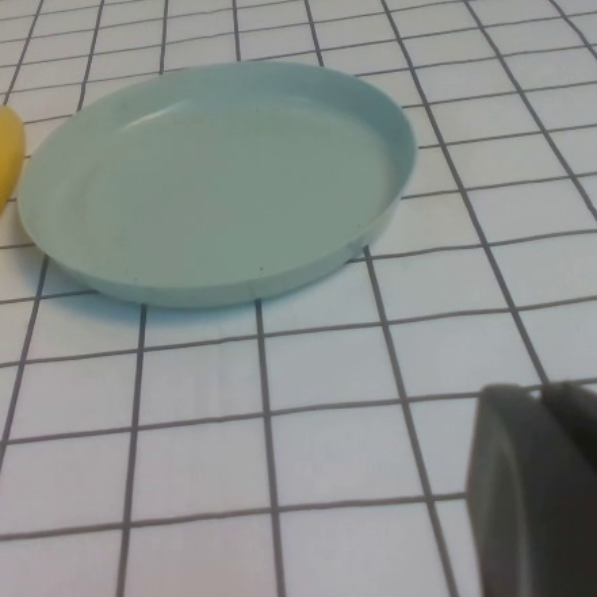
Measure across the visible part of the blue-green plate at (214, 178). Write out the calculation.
Actual size ~ 18.5 cm
Edges: (20, 218), (416, 152)
Apparent size = sqrt((416 - 20)**2 + (218 - 152)**2) = 401 px
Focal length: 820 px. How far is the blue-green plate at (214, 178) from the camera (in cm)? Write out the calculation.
Distance from the camera = focal length * actual size / apparent size = 820 * 18.5 / 401 = 37.8 cm
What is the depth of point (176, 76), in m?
0.467
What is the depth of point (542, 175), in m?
0.381
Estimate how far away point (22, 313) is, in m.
0.353
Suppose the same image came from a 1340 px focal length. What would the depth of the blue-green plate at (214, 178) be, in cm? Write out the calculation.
Distance from the camera = focal length * actual size / apparent size = 1340 * 18.5 / 401 = 61.8 cm
